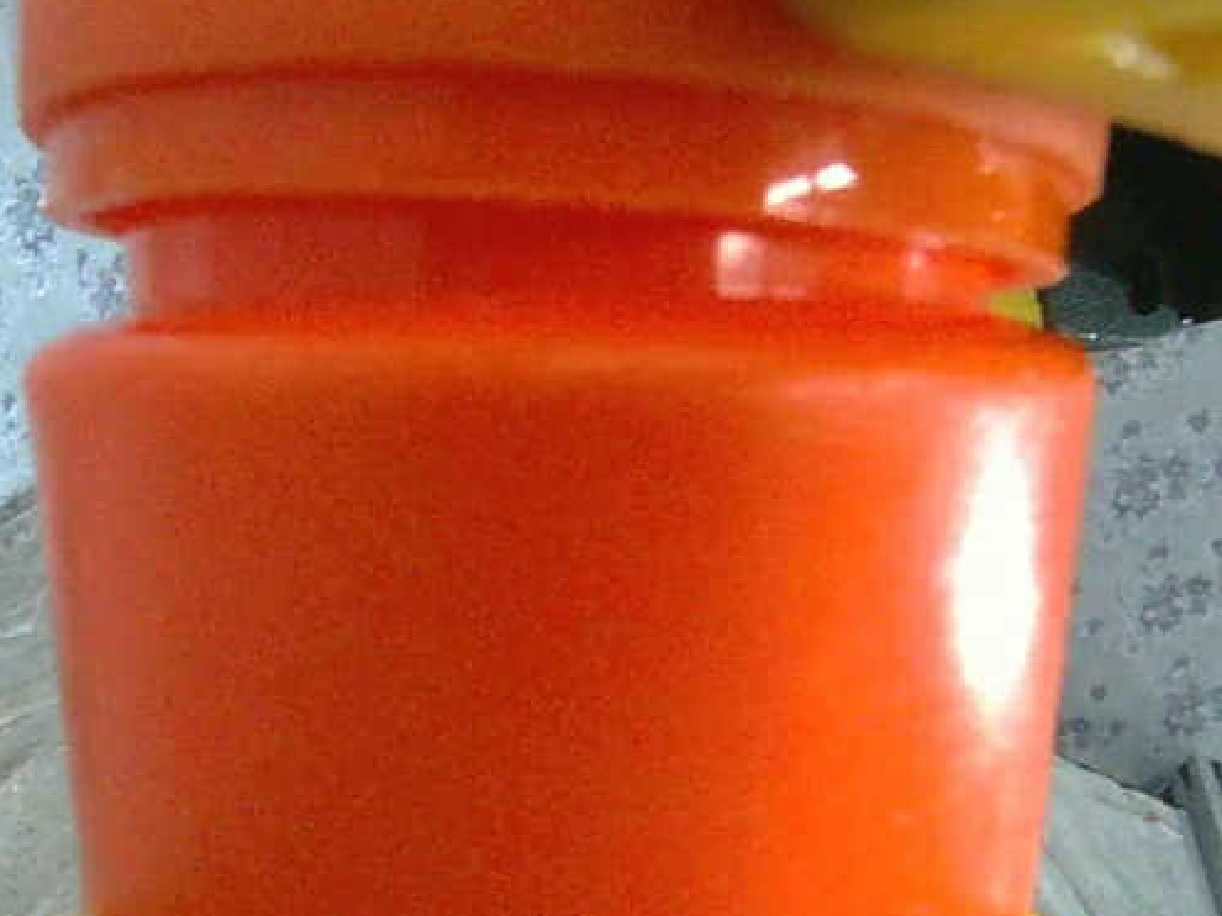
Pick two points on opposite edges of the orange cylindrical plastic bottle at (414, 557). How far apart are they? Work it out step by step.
Real size ≈ 5.4 cm
Opposite edges: (50, 557), (1075, 557)
Size in the image = 1075 − 50 = 1025 px
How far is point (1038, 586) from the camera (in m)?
0.05
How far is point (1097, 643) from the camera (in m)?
0.65
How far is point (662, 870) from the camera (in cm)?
4.5
